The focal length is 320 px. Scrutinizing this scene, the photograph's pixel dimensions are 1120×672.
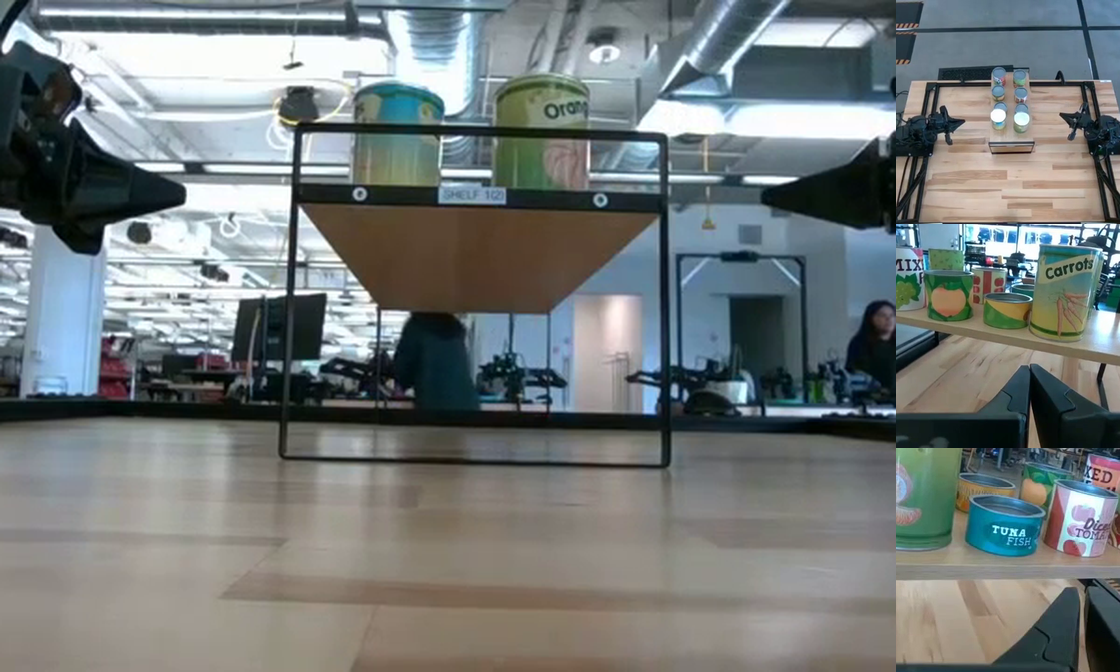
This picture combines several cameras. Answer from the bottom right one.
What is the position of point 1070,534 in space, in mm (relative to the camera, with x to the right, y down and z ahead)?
(60, -24, 295)

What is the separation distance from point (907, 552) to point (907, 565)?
2.1 centimetres

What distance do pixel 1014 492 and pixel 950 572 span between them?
17.6 cm

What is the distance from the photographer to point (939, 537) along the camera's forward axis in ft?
0.856

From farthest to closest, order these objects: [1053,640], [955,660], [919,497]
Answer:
[955,660], [919,497], [1053,640]

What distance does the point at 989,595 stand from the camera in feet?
1.681

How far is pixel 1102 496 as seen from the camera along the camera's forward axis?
0.933 feet

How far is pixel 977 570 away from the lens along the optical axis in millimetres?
249

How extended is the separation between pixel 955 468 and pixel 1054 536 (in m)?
0.114

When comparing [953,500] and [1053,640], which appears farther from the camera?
[953,500]

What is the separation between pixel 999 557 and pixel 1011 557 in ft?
0.039

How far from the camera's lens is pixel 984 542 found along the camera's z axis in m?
0.273

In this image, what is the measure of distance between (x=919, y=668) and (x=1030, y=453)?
4.155m

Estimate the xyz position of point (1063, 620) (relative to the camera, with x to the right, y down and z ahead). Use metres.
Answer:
(0.014, 0.015, 0.075)

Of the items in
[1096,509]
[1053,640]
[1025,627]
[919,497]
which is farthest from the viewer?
[1025,627]

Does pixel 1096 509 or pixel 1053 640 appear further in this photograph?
pixel 1096 509

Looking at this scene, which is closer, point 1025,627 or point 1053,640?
point 1053,640

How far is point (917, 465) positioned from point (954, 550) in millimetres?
72

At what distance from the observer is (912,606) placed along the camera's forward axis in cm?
46.0

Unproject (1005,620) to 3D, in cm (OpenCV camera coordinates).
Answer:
(-0.3, 8.6, 45.9)

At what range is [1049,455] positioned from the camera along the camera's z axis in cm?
395.0

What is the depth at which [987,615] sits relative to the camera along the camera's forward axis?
0.464m

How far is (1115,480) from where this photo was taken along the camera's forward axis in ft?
1.333
